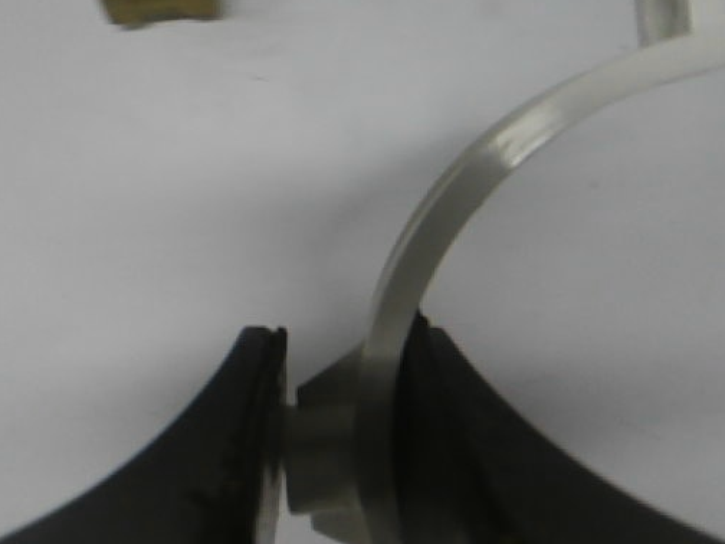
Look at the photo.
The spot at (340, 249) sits nine inches from the camera.
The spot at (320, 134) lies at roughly nine inches from the camera.
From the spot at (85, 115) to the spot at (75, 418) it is four inches.
